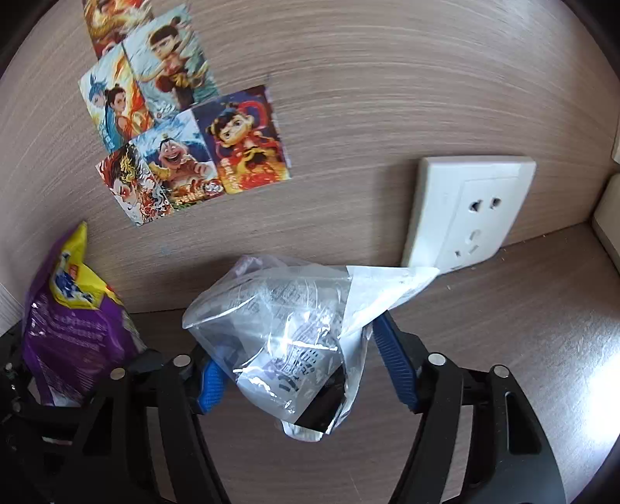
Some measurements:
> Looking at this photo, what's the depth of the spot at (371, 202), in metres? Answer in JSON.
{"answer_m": 0.100}
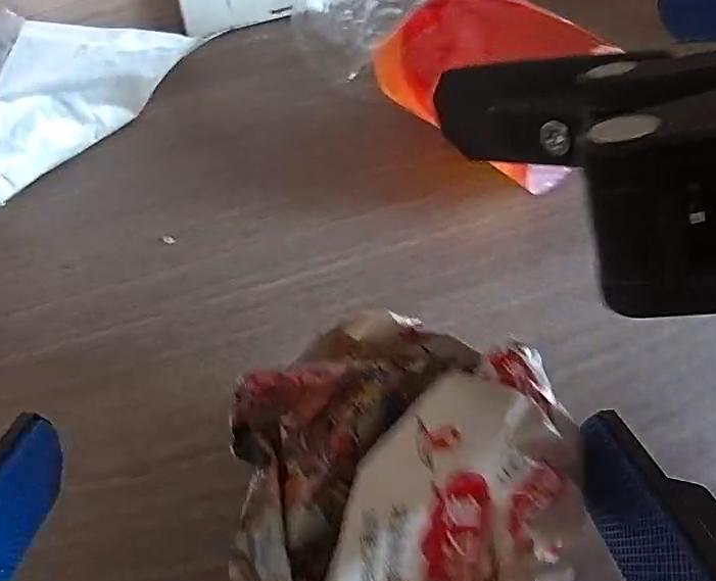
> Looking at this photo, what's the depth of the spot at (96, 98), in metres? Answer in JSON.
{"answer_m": 0.197}
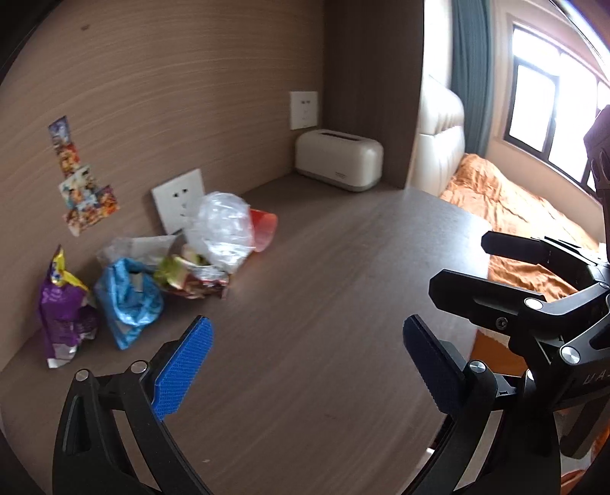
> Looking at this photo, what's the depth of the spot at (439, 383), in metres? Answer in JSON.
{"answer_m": 0.067}
